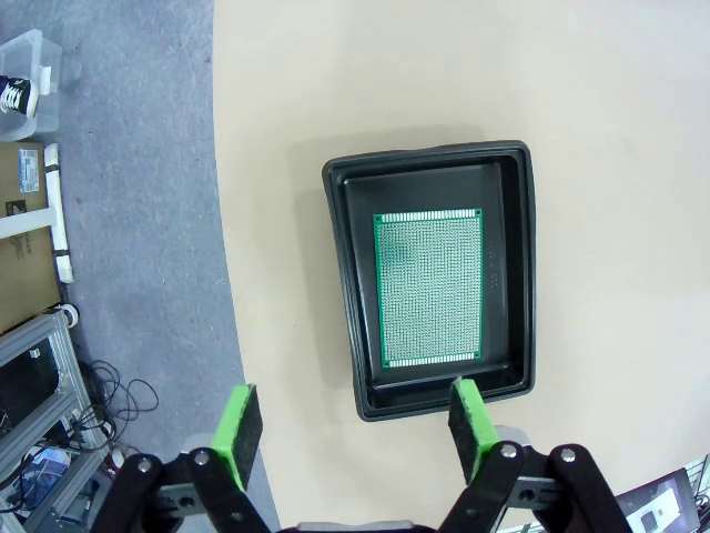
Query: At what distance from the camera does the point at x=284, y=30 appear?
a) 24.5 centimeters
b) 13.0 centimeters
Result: a)
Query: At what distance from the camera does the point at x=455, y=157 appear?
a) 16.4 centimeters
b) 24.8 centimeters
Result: b)
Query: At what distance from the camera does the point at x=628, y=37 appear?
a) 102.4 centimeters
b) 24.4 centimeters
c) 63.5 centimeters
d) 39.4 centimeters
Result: b)
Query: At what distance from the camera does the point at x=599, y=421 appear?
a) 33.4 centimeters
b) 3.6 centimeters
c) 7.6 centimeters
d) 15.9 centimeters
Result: a)
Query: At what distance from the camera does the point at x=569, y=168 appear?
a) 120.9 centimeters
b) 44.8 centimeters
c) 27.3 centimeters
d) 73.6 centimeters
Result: c)
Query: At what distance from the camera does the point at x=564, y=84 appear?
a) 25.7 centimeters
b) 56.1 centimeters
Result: a)
